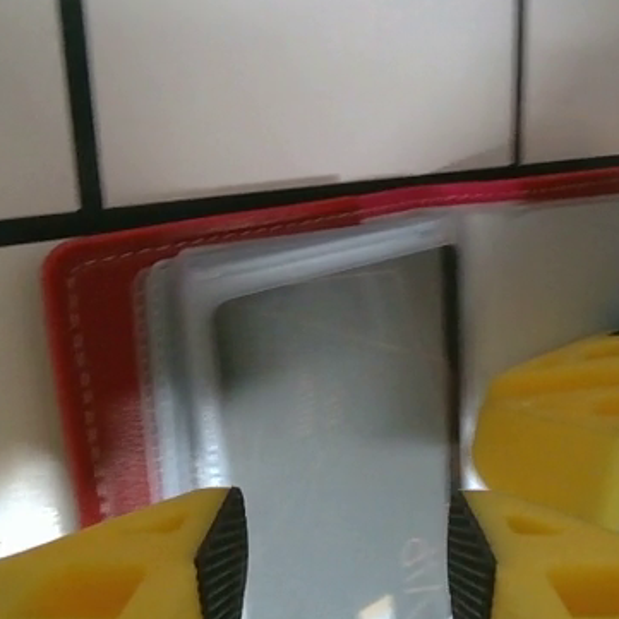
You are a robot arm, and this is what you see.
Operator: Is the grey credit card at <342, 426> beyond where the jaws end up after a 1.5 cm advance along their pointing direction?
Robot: Yes.
